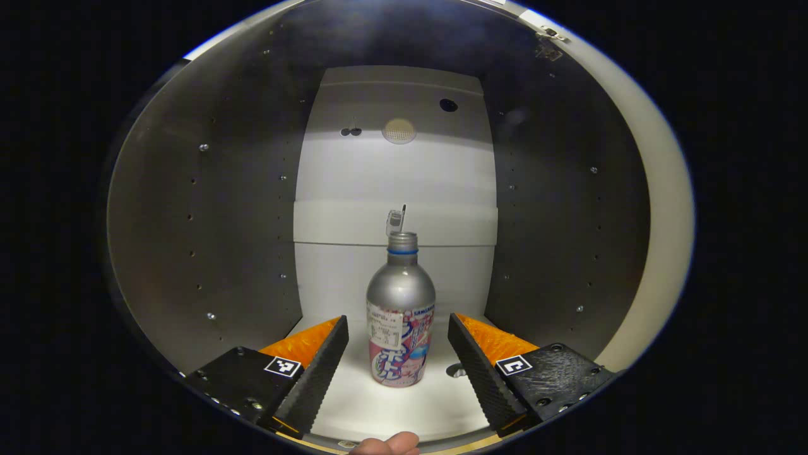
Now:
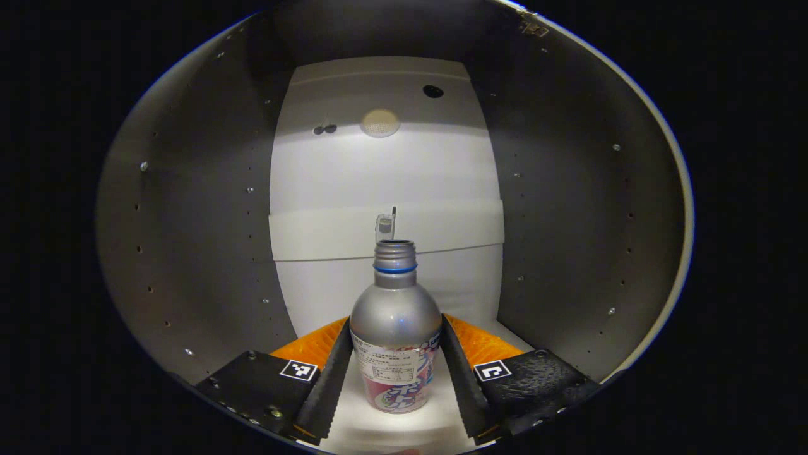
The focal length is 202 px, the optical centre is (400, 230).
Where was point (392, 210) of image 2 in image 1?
[403, 207]
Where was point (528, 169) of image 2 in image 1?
[522, 182]
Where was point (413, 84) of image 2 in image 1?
[431, 97]
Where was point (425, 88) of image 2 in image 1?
[442, 102]
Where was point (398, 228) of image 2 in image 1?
[406, 223]
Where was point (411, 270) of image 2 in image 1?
[414, 253]
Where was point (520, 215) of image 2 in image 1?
[511, 222]
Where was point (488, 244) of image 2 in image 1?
[482, 245]
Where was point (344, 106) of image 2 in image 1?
[369, 112]
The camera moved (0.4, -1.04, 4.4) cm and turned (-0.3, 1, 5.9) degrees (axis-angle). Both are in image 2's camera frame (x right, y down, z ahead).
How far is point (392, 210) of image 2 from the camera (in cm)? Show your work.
Match in image 1: (403, 207)
Lens distortion: small
Corrected for the turn = (403, 207) rotated by (0.3, -1, -5.9) degrees = (397, 206)
Parallax in x = 397 - 392 = 5 px, too small to triangulate
Estimated depth: about 25.3 cm
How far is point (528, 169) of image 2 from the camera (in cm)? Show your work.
Match in image 1: (522, 182)
Lens distortion: too large to triangulate
Estimated depth: about 19.7 cm
